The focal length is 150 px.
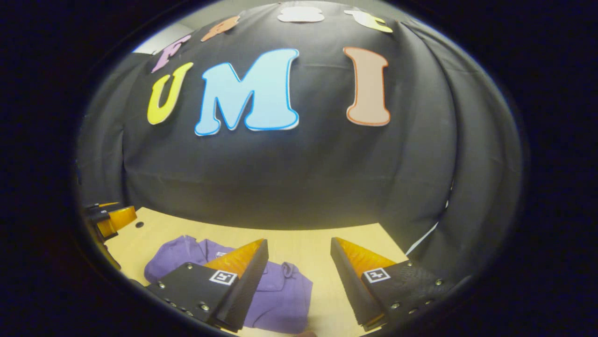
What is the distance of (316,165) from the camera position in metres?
0.415

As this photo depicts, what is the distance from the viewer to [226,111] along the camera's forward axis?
365mm

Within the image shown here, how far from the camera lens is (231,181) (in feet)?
1.392

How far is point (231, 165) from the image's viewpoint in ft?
1.346

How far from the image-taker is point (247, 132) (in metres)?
0.384

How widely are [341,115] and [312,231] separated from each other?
1.343 ft

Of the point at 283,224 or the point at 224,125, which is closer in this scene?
the point at 224,125

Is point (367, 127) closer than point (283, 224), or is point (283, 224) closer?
point (367, 127)

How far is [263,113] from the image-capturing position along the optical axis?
0.365 m

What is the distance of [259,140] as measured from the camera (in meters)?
0.391

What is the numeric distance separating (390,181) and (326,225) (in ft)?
0.903

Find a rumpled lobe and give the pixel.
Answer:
(173, 260)

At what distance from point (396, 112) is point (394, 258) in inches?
19.42

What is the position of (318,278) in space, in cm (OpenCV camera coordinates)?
(4.4, 28.1, 26.9)

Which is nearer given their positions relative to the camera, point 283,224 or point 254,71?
point 254,71

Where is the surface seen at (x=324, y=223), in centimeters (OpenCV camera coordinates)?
(8.3, 19.3, 47.5)

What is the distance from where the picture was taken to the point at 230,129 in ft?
1.250

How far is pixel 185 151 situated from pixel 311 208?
47.6 cm
